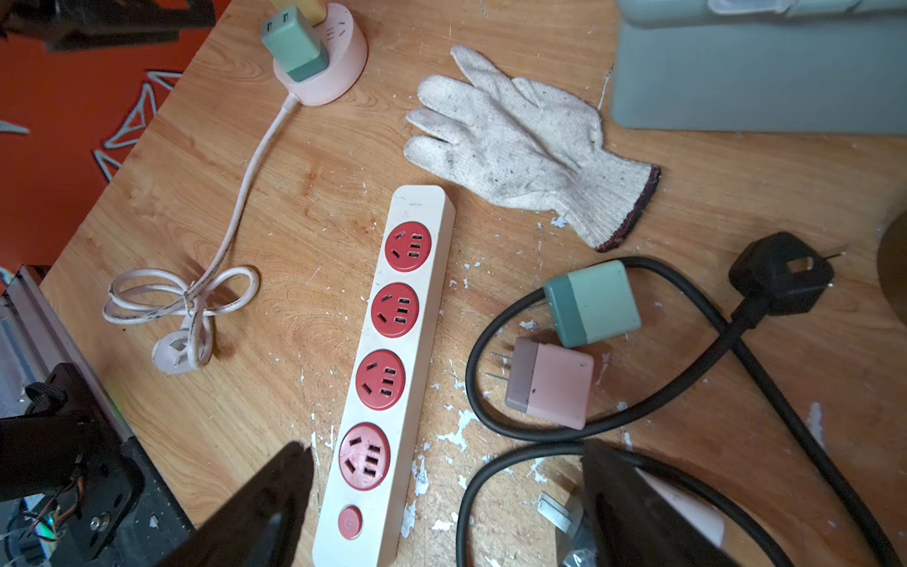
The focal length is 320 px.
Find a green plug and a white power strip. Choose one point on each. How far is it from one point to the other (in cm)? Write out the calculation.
Green plug: pixel (291, 40), depth ≈ 28.8 cm
White power strip: pixel (360, 518), depth ≈ 19.6 cm
Gap across the image ≈ 35.1 cm
Depth gap = 28.8 - 19.6 = 9.2 cm
Total distance = √(gap across the image² + depth gap²) = √(35.1² + 9.2²) = 36.3 cm
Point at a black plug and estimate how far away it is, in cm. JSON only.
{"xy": [779, 274], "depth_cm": 17.2}
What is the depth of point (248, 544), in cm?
6.8
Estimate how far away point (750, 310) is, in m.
0.173
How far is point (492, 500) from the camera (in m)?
0.204
